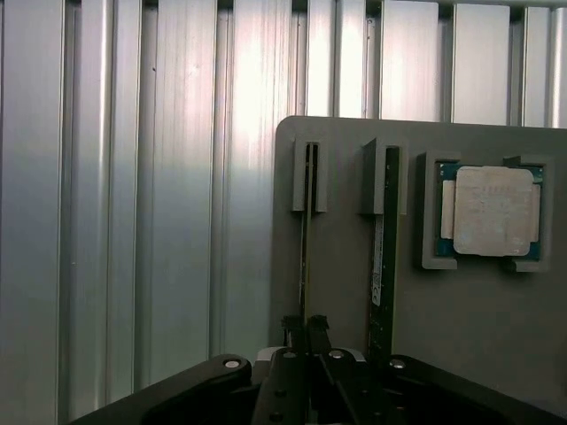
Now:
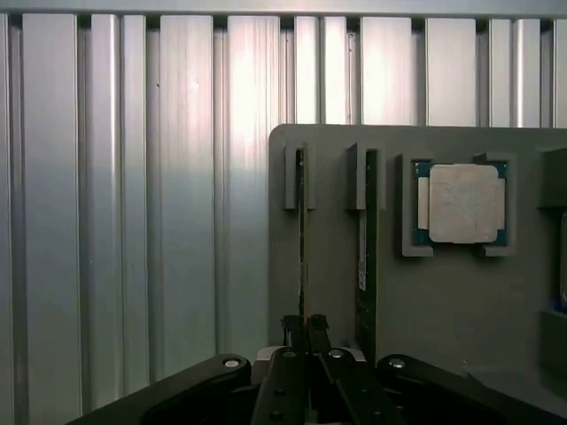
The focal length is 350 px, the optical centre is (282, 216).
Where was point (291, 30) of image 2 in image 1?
[303, 13]
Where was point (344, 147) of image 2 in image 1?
[360, 144]
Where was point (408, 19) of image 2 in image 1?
[435, 5]
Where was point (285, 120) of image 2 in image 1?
[294, 113]
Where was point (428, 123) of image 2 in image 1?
[453, 120]
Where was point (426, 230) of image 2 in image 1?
[450, 240]
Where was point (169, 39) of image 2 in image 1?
[168, 18]
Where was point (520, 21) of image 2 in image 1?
[560, 10]
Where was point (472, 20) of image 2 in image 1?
[506, 8]
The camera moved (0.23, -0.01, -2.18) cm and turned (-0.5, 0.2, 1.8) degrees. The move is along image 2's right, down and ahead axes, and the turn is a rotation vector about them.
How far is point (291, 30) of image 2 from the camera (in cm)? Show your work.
In image 1: (303, 13)
Lens distortion: small
Without the rotation = (303, 13) rotated by (0.5, -0.2, -1.8) degrees = (295, 8)
Parallax in y = 8 - 30 = -22 px
Pixels from centre = 8 - 216 = -208 px
Depth = (focal length * move down - pixels from centre * move ahead) / parallax = (350 * (-0.01) - (-208) * (-2.18)) / (-22) = (-3.5 - 453.44) / (-22) = -456.94 / (-22) = 20.8 cm
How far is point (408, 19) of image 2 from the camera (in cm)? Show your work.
In image 1: (435, 5)
Lens distortion: small
Without the rotation = (435, 5) rotated by (0.5, -0.2, -1.8) degrees = (428, -4)
Parallax in y = -4 - 19 = -23 px
Pixels from centre = -4 - 216 = -220 px
Depth = (focal length * move down - pixels from centre * move ahead) / parallax = (350 * (-0.01) - (-220) * (-2.18)) / (-23) = (-3.5 - 479.6) / (-23) = -483.1 / (-23) = 21.0 cm
